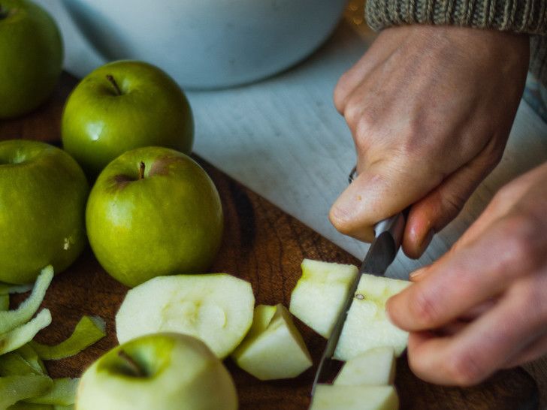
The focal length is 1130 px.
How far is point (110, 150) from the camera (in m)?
0.658
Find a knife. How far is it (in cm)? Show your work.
Pixel: (370, 266)
Opposite edges: (312, 394), (403, 211)
Size in pixels = √((403 - 312)² + (394 - 211)²) = 204 px
Real size ≈ 10.7 cm
Depth = focal length × real size / size in pixels = 1130 × 10.7 / 204 = 59.3 cm
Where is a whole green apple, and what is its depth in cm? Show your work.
Pixel: (153, 215)
Opposite edges: (87, 229), (219, 202)
Size in pixels = √((219 - 87)² + (229 - 202)²) = 135 px
Real size ≈ 7.2 cm
Depth = focal length × real size / size in pixels = 1130 × 7.2 / 135 = 60.3 cm
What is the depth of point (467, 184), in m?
0.617
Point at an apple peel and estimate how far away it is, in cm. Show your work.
Pixel: (74, 340)
Opposite edges: (39, 357), (105, 324)
Size in pixels = √((105 - 39)² + (357 - 324)²) = 74 px
Real size ≈ 3.9 cm
Depth = focal length × real size / size in pixels = 1130 × 3.9 / 74 = 59.6 cm
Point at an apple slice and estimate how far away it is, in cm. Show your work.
Pixel: (189, 309)
Opposite edges: (119, 311), (252, 309)
Size in pixels = √((252 - 119)² + (311 - 309)²) = 133 px
Real size ≈ 7.0 cm
Depth = focal length × real size / size in pixels = 1130 × 7.0 / 133 = 59.5 cm
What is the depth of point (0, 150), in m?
0.636
